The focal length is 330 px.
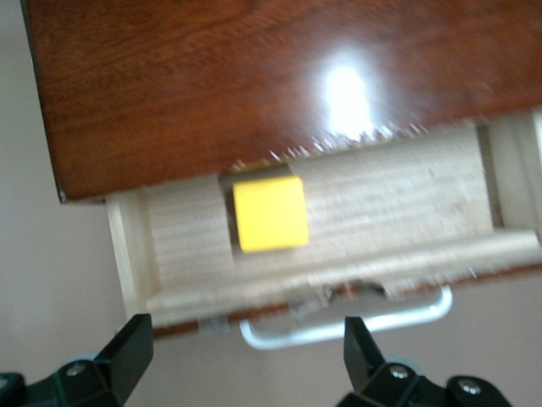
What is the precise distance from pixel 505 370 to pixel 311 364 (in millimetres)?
244

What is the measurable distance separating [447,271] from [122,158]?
0.22 m

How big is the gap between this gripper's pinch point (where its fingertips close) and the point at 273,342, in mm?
106

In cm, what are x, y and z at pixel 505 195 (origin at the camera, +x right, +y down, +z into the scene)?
(18.4, -0.7, 25.7)

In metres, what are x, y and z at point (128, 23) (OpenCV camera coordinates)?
(-0.087, -0.109, 0.194)

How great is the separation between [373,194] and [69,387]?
239 millimetres

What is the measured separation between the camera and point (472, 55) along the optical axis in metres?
0.19

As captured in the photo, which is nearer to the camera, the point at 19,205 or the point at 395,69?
the point at 395,69

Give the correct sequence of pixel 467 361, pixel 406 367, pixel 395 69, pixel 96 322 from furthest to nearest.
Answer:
pixel 467 361, pixel 96 322, pixel 395 69, pixel 406 367

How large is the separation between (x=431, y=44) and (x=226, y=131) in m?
0.13

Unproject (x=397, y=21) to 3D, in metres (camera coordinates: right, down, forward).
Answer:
(0.072, -0.106, 0.189)

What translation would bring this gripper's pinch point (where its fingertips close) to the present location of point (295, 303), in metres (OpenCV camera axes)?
(0.026, 0.010, 0.067)

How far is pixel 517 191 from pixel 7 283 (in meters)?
0.52

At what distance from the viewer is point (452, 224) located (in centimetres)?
27.5

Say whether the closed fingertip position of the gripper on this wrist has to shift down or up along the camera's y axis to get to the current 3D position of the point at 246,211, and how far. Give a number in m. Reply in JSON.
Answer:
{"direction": "up", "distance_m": 0.055}

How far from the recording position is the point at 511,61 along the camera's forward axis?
0.609 ft

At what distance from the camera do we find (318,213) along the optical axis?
276 millimetres

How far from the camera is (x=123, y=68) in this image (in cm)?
19.5

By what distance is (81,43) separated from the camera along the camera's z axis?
0.642 feet

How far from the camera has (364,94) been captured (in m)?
0.19

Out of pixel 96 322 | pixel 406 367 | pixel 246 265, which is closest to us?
pixel 406 367

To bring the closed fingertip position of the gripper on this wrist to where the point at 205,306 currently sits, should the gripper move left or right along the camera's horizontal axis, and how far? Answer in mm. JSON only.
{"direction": "left", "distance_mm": 39}

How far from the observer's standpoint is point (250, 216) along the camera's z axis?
23.0 centimetres

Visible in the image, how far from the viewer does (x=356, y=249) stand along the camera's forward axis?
0.901 feet

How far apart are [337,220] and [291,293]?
0.08 meters

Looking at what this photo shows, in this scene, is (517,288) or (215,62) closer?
(215,62)

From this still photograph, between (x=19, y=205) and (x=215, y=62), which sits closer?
(x=215, y=62)
